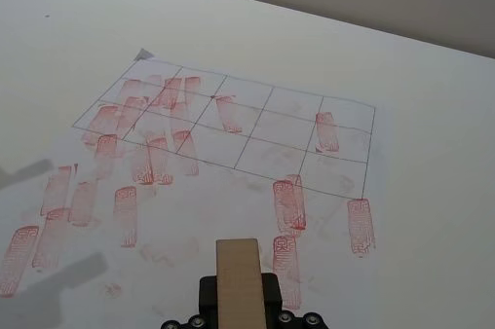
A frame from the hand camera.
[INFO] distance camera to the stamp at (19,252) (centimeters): 21
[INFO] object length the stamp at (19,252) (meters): 0.04
